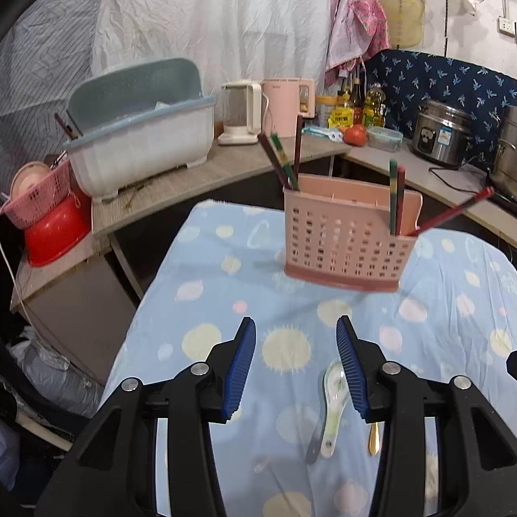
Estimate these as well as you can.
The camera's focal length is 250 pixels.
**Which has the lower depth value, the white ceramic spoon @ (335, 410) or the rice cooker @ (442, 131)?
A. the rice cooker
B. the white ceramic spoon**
B

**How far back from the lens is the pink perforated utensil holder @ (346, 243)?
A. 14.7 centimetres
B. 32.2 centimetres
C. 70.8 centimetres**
B

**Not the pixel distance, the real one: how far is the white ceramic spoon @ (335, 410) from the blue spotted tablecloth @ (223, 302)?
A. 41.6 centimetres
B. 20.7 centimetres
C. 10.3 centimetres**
B

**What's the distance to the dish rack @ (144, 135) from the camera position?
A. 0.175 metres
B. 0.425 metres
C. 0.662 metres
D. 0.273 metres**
B

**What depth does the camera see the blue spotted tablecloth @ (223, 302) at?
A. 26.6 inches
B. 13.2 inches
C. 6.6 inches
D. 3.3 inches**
B

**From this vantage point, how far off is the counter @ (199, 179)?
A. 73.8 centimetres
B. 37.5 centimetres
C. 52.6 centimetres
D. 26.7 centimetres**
C

